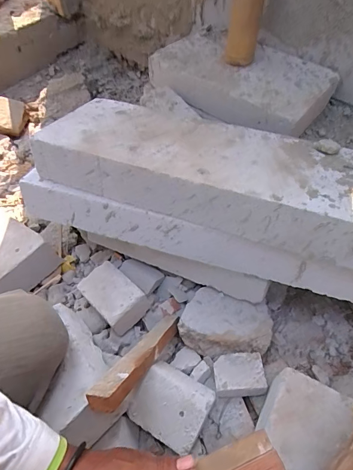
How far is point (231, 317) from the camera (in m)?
0.559
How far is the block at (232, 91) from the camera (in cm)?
77.8
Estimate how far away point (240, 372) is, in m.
0.514
